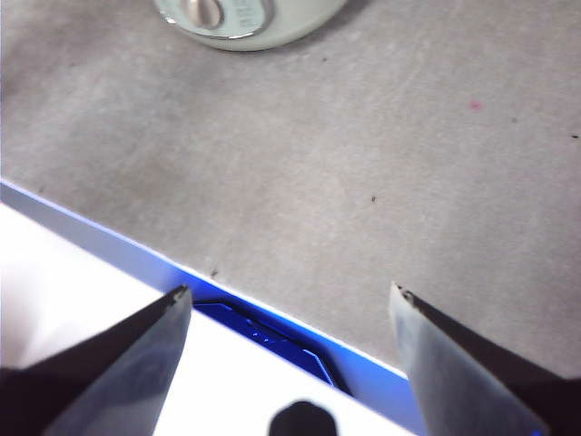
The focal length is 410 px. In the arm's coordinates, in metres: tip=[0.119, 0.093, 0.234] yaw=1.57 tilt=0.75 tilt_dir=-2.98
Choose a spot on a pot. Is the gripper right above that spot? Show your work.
Pot: pixel (246, 22)
Going straight down, the gripper lands at: (334, 342)
Offset right in the image ≈ -0.068 m
Offset up in the image ≈ 0.275 m
Image right, in the arm's axes = (cos(yaw), sin(yaw)) = (cos(1.57), sin(1.57)) = (0.001, 1.000)
Image up, in the arm's axes = (-sin(yaw), cos(yaw)) = (-1.000, 0.001)
Move = offset right × image right + offset up × image up = -0.068 × (0.001, 1.000) + 0.275 × (-1.000, 0.001) = (-0.275, -0.068) m
New position = tip + move = (0.119, 0.093) + (-0.275, -0.068) = (-0.156, 0.025) m
Length of the move = √((-0.275)² + (-0.068)²) = 0.283 m
Lined up (within 0.02 m)? 0.283 ≥ 0.02, so no
